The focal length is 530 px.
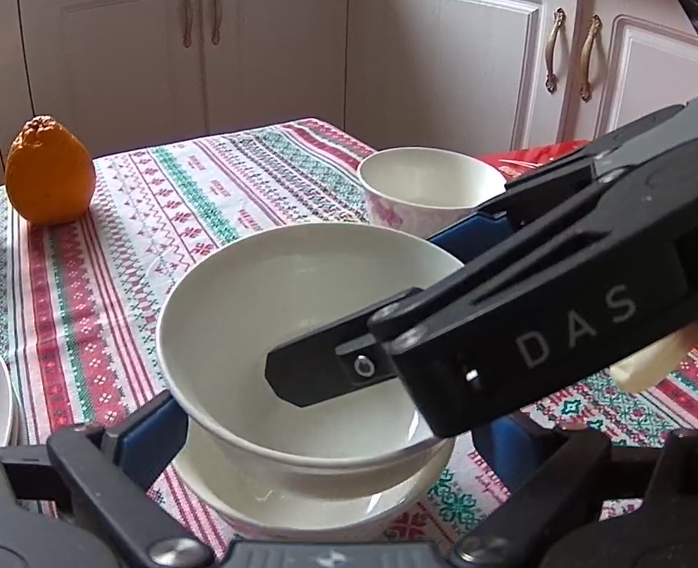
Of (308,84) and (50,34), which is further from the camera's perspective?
(308,84)

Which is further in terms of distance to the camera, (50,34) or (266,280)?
(50,34)

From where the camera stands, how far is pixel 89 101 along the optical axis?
36.71 inches

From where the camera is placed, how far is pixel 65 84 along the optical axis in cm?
88.5

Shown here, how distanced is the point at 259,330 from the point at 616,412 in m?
0.20

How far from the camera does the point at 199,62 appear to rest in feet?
3.39

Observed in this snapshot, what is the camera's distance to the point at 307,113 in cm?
125.6

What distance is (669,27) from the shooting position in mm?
590

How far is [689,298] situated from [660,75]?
762 mm

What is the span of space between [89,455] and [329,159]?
1.551ft

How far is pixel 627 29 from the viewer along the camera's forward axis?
2.132ft

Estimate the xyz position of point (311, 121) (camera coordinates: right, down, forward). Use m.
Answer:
(-0.046, -0.202, 0.634)

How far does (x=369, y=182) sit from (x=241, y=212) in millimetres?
116

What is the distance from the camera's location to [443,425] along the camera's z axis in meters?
0.09

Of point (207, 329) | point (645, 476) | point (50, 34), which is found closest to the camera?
point (645, 476)

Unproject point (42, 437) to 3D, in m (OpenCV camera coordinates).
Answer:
(-0.155, 0.079, 0.227)

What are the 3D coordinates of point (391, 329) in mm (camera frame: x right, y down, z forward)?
(8, 9, 103)

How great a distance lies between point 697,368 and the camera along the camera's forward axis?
0.935 ft

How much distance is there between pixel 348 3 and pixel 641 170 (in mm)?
1244

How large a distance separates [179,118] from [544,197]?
105.9 cm

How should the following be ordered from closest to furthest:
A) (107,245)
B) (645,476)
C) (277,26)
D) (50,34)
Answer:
1. (645,476)
2. (107,245)
3. (50,34)
4. (277,26)

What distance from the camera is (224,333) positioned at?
0.580 ft

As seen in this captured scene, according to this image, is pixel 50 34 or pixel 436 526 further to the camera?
pixel 50 34
